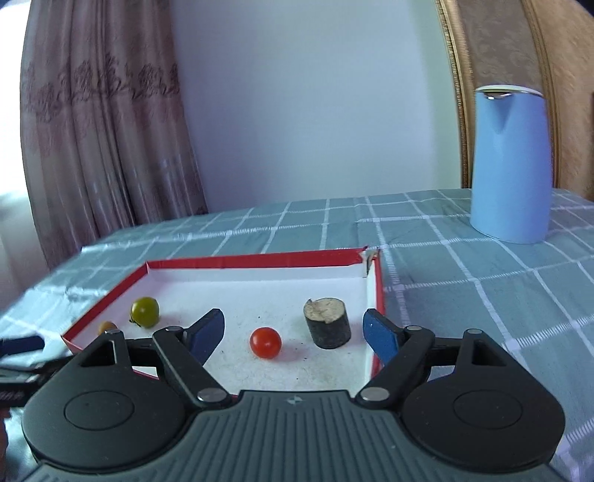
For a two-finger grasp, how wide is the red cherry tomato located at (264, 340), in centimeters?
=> about 2.7cm
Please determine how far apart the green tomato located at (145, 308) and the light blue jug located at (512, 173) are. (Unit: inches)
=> about 20.0in
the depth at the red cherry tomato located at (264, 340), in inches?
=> about 8.6in
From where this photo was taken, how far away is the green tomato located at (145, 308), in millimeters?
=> about 273mm
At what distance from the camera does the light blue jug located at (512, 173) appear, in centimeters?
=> about 29.6cm
